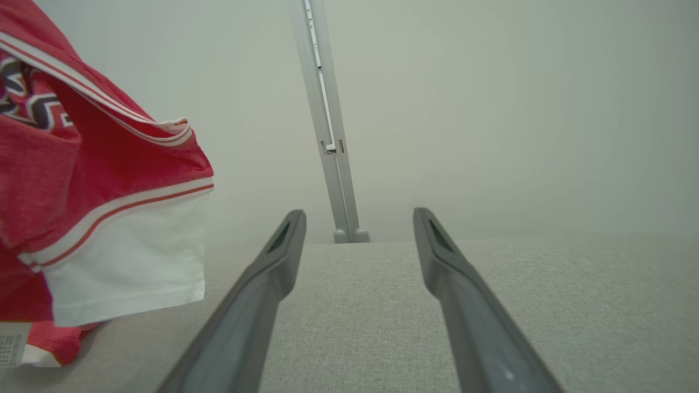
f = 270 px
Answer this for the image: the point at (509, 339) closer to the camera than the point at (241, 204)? yes
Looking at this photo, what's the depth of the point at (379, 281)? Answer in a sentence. From the viewpoint of this photo, the point at (379, 281) is 0.358 meters away.
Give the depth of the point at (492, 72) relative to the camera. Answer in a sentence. The distance from the camera to the point at (492, 72) is 0.569 meters.
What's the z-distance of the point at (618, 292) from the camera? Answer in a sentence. Along the camera's viewing axis, the point at (618, 292) is 0.280 meters out.
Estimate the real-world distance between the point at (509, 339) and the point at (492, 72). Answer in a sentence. In the real scene, the point at (509, 339) and the point at (492, 72) are separated by 0.646 meters, point to point.
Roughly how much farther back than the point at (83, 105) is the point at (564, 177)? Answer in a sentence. The front-to-back separation from the point at (83, 105) back to the point at (564, 177) is 0.428 meters.
